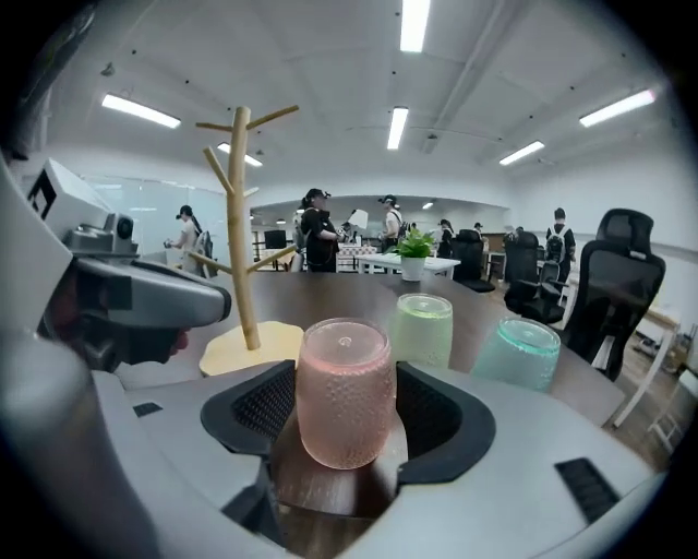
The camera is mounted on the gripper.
(1) From the camera's point of view, how much farther is the surface at (409, 301) than the green cup at (422, 330), in centimeters?
Solution: approximately 2.4cm
(2) Estimate the camera's range to the surface at (351, 359). I need it in centimeters.
Solution: approximately 7.8cm
(3) farther from camera: the surface at (364, 174) than the upside-down pink cup at (345, 388)? Answer yes or no.
Solution: yes
(4) Check which of the surface at (287, 203) and the surface at (458, 251) is farther from the camera.
Solution: the surface at (287, 203)
(5) the depth at the surface at (331, 419), in centimeters?
Solution: approximately 7.2cm
(6) Estimate the distance that separates the upside-down pink cup at (345, 388) and the green cup at (422, 330). I need it in centimeters.
Solution: approximately 9.5cm
